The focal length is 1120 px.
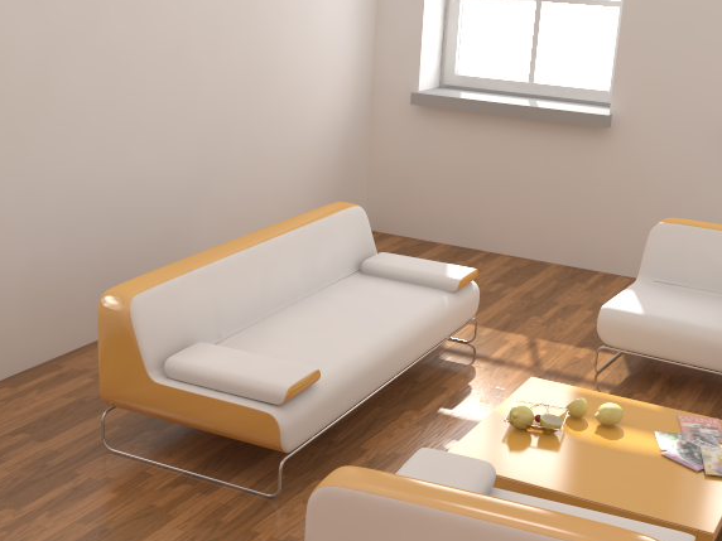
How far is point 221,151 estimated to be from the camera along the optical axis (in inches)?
246

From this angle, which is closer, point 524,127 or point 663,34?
point 663,34

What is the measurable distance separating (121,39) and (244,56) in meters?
1.05

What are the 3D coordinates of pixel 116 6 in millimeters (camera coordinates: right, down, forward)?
(-1136, -1223, 5286)

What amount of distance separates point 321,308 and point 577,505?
1636 mm

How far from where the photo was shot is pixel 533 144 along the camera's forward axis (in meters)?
7.25

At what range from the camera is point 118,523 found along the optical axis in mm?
3824

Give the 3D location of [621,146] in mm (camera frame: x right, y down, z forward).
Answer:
(1610, -761, 6979)

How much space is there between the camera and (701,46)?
6.63 m

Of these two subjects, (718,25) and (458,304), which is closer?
(458,304)

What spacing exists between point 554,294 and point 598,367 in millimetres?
1202

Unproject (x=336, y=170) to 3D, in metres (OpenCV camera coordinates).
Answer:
(-0.16, -0.66, 7.45)

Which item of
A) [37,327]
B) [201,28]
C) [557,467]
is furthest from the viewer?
[201,28]

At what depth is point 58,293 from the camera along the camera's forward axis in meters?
5.24

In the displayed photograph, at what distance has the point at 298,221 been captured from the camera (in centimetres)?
536

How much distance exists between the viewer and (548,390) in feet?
15.8

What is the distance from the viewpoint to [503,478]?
13.1 feet

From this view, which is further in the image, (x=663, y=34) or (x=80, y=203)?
(x=663, y=34)

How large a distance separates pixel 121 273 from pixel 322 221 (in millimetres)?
1063

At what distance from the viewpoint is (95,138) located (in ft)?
17.4

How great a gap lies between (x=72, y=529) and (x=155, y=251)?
2.30 metres

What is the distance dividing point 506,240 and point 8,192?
362cm

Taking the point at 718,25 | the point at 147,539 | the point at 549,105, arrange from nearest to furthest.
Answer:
1. the point at 147,539
2. the point at 718,25
3. the point at 549,105
